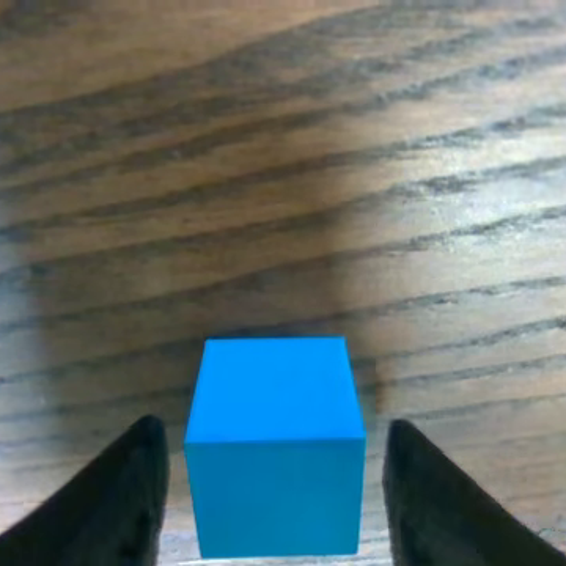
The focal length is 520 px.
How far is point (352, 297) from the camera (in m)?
0.090
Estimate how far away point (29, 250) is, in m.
0.085
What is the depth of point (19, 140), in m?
0.077
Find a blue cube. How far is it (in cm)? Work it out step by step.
Location: (277, 434)
Edge pixels: (186, 449), (364, 444)
Apparent size = √((364 - 186)² + (449 - 444)²) = 178 px
Actual size ≈ 2.6 cm
Distance = focal length · actual size / apparent size = 520 · 2.6 / 178 = 7.6 cm
